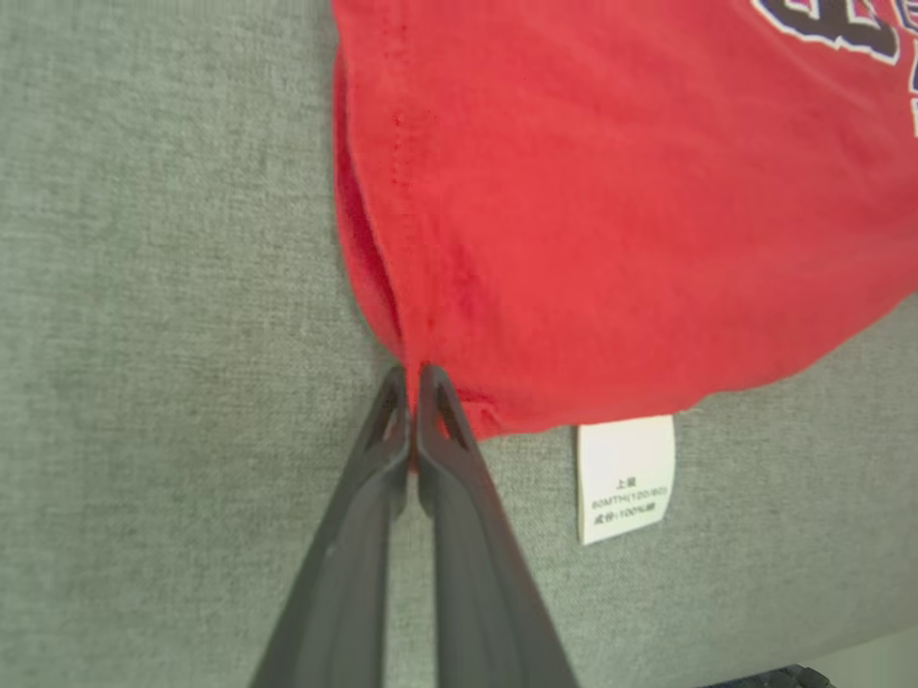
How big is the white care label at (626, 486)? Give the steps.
Actual span ~ 2.7 cm
Edge pixels: (624, 422), (628, 532)
Span in pixels = sqrt((628 - 624)**2 + (532 - 422)**2) = 110 px
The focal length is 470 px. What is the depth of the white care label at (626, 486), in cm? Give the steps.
Distance = focal length * actual span / span in pixels = 470 * 2.7 / 110 = 11.5 cm
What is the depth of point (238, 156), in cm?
9.2
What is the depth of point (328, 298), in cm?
9.4
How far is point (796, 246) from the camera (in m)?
0.133
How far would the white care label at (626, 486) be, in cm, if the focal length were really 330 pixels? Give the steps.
Distance = focal length * actual span / span in pixels = 330 * 2.7 / 110 = 8.1 cm
